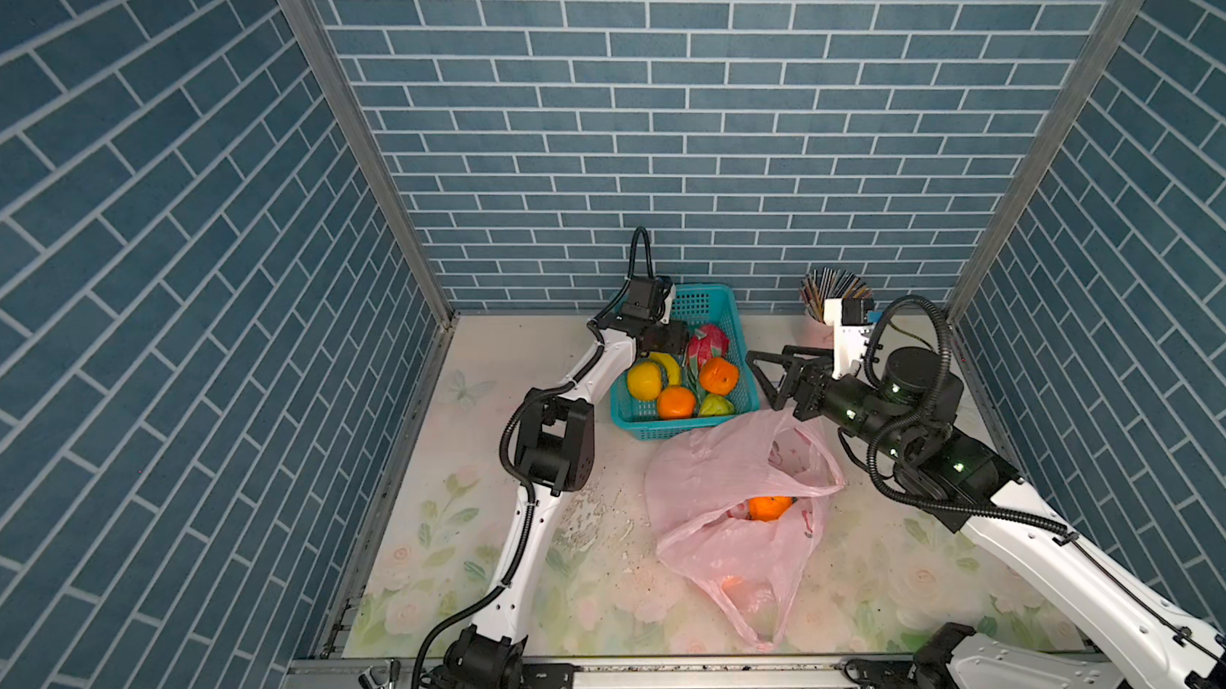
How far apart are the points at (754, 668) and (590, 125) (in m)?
0.915
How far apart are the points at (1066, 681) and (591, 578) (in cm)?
62.3
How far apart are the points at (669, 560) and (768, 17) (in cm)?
81.7
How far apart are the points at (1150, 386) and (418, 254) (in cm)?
127.9
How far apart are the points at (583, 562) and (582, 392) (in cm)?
32.7
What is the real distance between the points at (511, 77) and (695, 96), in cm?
30.1
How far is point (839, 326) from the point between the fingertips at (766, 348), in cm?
10.8
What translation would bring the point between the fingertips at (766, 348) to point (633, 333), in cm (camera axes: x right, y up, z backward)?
-18.2, 2.8, -17.1
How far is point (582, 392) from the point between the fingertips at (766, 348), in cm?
25.3
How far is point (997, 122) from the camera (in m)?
0.931
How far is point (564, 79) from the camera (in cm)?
87.0
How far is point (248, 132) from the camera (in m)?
0.700
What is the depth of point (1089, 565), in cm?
44.6
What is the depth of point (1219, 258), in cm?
66.0
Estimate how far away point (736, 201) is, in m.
1.039
